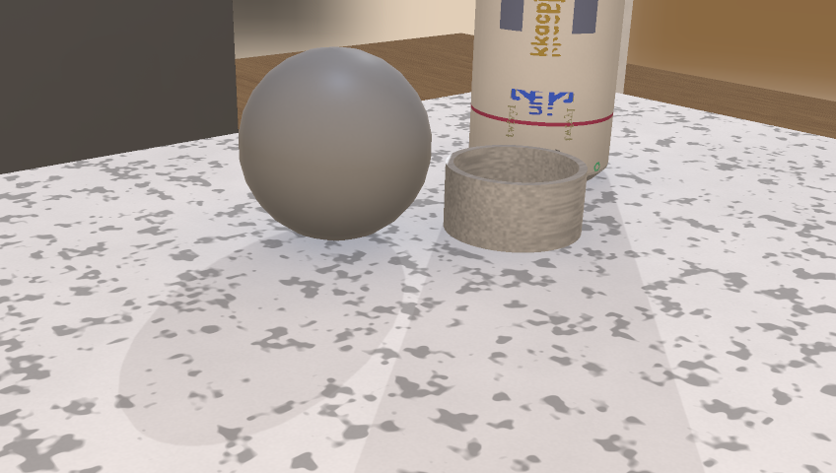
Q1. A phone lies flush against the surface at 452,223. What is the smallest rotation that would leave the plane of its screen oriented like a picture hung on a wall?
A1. approx. 0 deg

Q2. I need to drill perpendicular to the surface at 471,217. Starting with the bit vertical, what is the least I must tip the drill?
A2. approx. 90 deg

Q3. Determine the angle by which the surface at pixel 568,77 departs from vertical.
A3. approx. 0 deg

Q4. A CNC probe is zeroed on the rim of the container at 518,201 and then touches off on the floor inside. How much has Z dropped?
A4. approx. 16 mm

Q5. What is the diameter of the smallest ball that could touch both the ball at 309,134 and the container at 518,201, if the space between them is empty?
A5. approx. 7 mm

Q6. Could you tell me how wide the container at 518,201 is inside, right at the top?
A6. approx. 39 mm

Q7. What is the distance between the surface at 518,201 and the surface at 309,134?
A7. approx. 64 mm

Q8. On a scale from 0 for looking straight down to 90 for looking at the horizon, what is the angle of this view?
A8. approx. 69 deg

